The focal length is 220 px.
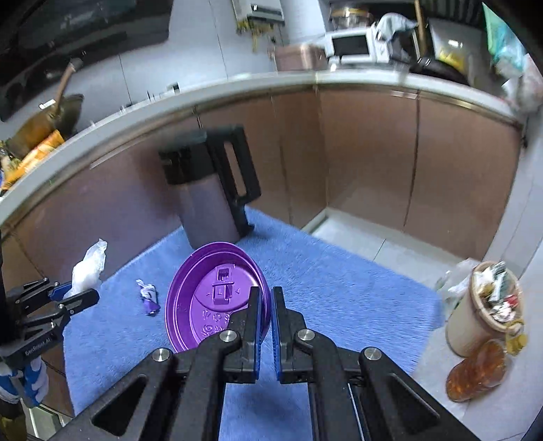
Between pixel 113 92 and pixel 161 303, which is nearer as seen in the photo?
pixel 161 303

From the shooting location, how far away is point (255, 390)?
0.204m

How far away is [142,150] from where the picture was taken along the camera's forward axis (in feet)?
1.405

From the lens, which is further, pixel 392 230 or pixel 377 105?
pixel 392 230

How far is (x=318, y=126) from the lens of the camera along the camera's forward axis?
922 mm

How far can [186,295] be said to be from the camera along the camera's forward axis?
143 mm

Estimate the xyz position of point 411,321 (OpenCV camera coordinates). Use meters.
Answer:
(0.204, 0.140, 0.238)

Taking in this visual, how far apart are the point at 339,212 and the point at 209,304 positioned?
42.85 inches

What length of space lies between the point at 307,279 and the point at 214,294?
23.6cm

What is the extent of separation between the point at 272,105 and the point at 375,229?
767 millimetres

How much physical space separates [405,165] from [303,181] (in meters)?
0.461

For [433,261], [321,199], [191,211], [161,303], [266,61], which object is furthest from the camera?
[266,61]

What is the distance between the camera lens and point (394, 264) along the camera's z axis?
0.872m

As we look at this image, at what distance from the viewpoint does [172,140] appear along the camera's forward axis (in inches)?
14.03

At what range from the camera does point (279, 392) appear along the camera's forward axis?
199 mm

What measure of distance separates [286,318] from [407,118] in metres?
0.869

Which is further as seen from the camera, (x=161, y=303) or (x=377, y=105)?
(x=377, y=105)

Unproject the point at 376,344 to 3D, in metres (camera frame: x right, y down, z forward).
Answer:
(0.142, 0.161, 0.226)

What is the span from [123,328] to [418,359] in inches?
19.26

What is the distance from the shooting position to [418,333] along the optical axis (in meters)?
0.220

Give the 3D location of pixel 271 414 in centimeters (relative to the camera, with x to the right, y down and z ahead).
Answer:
(0.2, 22.3, 17.5)

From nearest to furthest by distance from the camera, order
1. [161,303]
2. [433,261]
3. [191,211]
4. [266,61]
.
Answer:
[161,303] → [191,211] → [433,261] → [266,61]

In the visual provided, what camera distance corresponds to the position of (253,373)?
0.058m
